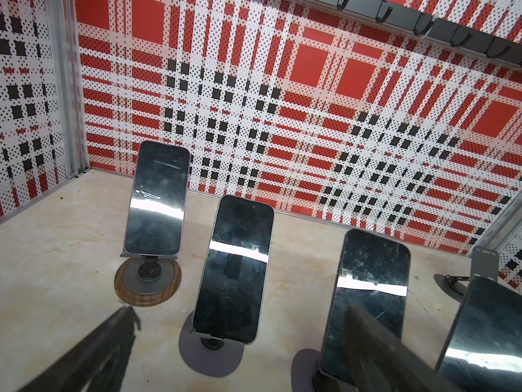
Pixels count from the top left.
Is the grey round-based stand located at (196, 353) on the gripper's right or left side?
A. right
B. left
B. left

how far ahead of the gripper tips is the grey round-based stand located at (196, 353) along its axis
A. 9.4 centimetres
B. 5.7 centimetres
A. 9.4 centimetres

